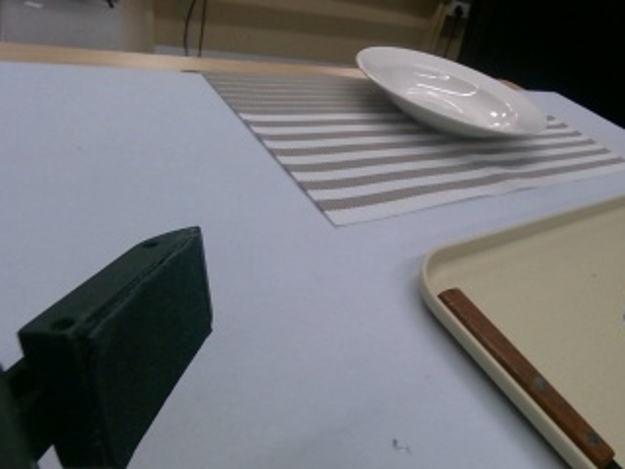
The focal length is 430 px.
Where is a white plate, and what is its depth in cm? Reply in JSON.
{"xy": [444, 92], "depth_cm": 50.9}
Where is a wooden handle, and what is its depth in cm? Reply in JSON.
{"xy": [555, 405], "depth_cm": 17.7}
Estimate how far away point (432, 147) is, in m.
0.395
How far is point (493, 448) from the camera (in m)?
0.170
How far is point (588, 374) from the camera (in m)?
0.215
